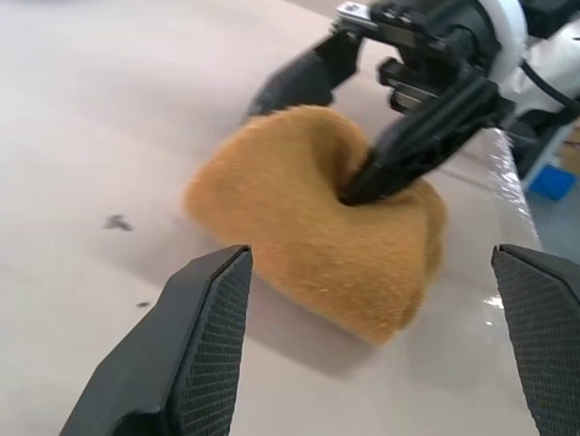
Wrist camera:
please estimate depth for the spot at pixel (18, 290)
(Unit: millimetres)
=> 137 millimetres.
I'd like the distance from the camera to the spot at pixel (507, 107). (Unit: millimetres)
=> 191 millimetres.
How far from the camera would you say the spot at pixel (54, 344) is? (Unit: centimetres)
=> 12.8 centimetres.
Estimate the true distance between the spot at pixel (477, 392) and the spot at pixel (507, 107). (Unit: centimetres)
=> 11.3 centimetres.
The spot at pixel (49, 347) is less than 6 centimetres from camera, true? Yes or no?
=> No.
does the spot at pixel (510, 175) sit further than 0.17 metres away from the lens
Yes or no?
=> Yes.
